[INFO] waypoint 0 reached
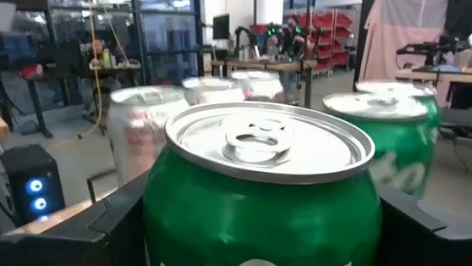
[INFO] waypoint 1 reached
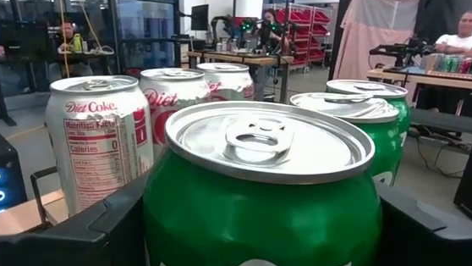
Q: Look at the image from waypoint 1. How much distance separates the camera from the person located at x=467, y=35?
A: It's about 3.05 metres away.
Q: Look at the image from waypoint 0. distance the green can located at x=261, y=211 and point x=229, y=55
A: I'd say 3.66 metres.
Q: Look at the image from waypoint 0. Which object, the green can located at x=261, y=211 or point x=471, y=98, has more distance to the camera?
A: That's point x=471, y=98.
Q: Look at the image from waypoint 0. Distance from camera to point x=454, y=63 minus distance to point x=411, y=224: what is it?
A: Close to 2.26 metres.
